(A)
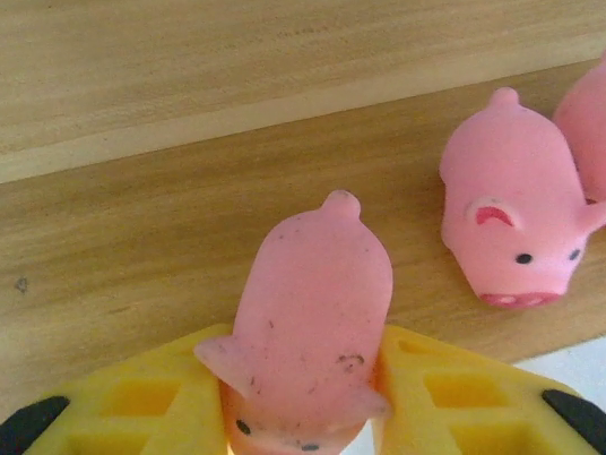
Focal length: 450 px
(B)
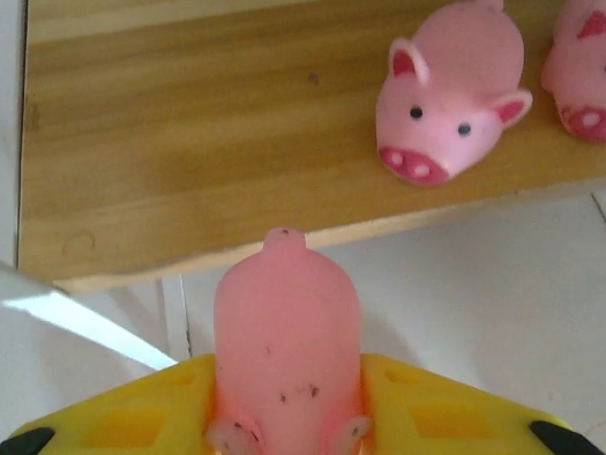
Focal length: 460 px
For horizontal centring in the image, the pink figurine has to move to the left.
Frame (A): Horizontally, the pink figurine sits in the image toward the right.
